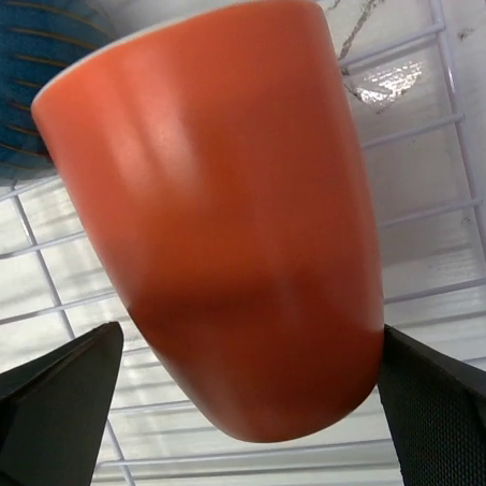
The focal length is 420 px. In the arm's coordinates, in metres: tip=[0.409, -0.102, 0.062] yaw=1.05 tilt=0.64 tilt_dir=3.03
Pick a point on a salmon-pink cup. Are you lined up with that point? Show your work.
Salmon-pink cup: pixel (201, 137)
Where the gripper would land if it went straight down: (242, 312)
Offset right in the image ≈ 0.007 m (as if seen from straight overhead; perspective puts the point's pixel left of the landing spot)
Offset up in the image ≈ 0.060 m
Image right, in the arm's axes = (cos(yaw), sin(yaw)) = (cos(1.05), sin(1.05)) = (0.498, 0.867)
Image up, in the arm's axes = (-sin(yaw), cos(yaw)) = (-0.867, 0.498)
Move = offset right × image right + offset up × image up = 0.007 × (0.498, 0.867) + 0.060 × (-0.867, 0.498) = (-0.049, 0.036) m
Target = tip + move = (0.409, -0.102) + (-0.049, 0.036) = (0.360, -0.066) m
Distance to move = √((-0.049)² + 0.036²) = 0.061 m
Lined up (within 0.02 m)? 0.061 ≥ 0.02, so no
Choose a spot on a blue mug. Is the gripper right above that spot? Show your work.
Blue mug: pixel (29, 38)
Where the gripper would land if it went straight down: (242, 312)
Offset right in the image ≈ -0.053 m
Offset up in the image ≈ 0.086 m
Image right, in the arm's axes = (cos(yaw), sin(yaw)) = (cos(1.05), sin(1.05)) = (0.498, 0.867)
Image up, in the arm's axes = (-sin(yaw), cos(yaw)) = (-0.867, 0.498)
Move = offset right × image right + offset up × image up = -0.053 × (0.498, 0.867) + 0.086 × (-0.867, 0.498) = (-0.101, -0.003) m
Target = tip + move = (0.409, -0.102) + (-0.101, -0.003) = (0.308, -0.105) m
Distance to move = √((-0.101)² + (-0.003)²) = 0.101 m
Lined up (within 0.02 m)? 0.101 ≥ 0.02, so no
